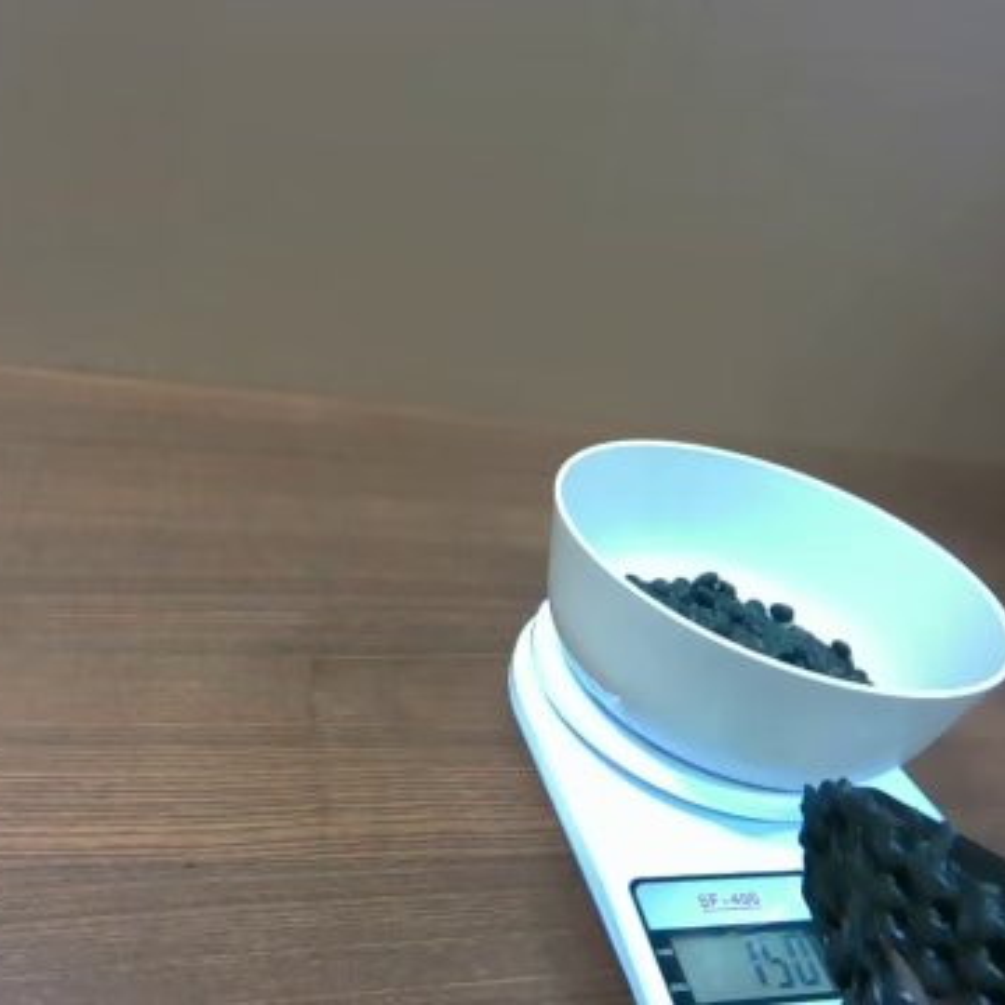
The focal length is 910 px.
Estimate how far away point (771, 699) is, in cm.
26.8
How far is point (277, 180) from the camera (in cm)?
54.8
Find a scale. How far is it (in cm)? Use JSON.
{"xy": [679, 836], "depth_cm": 30.2}
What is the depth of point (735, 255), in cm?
63.2
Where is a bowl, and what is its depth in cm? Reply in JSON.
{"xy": [674, 512], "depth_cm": 40.5}
